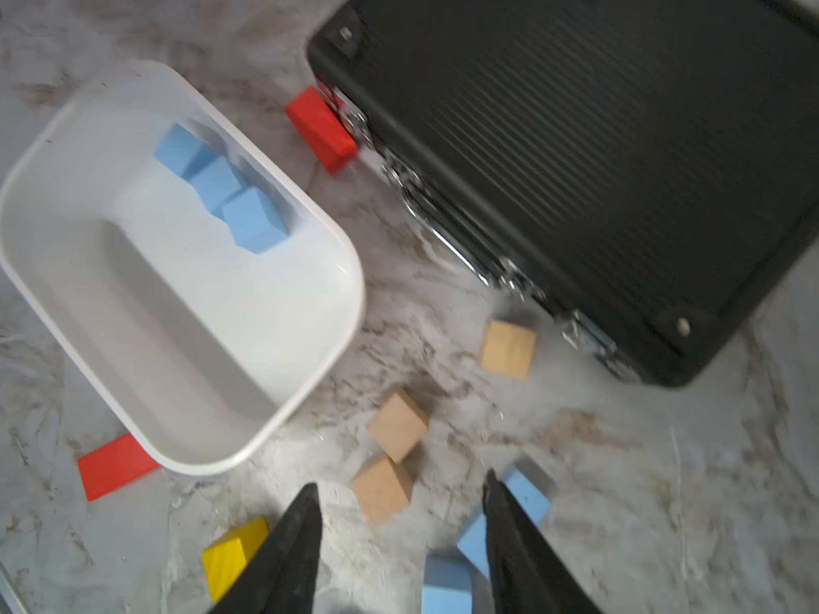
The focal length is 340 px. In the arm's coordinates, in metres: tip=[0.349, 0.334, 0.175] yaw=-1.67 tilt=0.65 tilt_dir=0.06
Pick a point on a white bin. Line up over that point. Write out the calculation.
White bin: pixel (201, 331)
Going straight down, the gripper lands at: (430, 427)
Offset right in the picture ≈ -0.178 m
Offset up in the picture ≈ 0.061 m
Picture right, in the arm's axes = (cos(yaw), sin(yaw)) = (cos(-1.67), sin(-1.67)) = (-0.099, -0.995)
Picture up, in the arm's axes = (-sin(yaw), cos(yaw)) = (0.995, -0.099)
Move = offset right * picture right + offset up * picture up = -0.178 * (-0.099, -0.995) + 0.061 * (0.995, -0.099) = (0.078, 0.171) m
New position = tip + move = (0.349, 0.334) + (0.078, 0.171) = (0.427, 0.505) m
Distance to move = sqrt(0.078^2 + 0.171^2) = 0.188 m
Lined up before the move (within 0.02 m)? 0.188 >= 0.02, so no
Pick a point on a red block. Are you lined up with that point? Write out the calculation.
Red block: pixel (120, 461)
Going straight down, the gripper lands at: (430, 427)
Offset right in the picture ≈ -0.214 m
Offset up in the picture ≈ -0.025 m
Picture right, in the arm's axes = (cos(yaw), sin(yaw)) = (cos(-1.67), sin(-1.67)) = (-0.099, -0.995)
Picture up, in the arm's axes = (-sin(yaw), cos(yaw)) = (0.995, -0.099)
Move = offset right * picture right + offset up * picture up = -0.214 * (-0.099, -0.995) + (-0.025) * (0.995, -0.099) = (-0.004, 0.215) m
New position = tip + move = (0.349, 0.334) + (-0.004, 0.215) = (0.345, 0.549) m
Distance to move = sqrt((-0.004)^2 + 0.215^2) = 0.215 m
Lined up (within 0.02 m)? 0.215 >= 0.02, so no
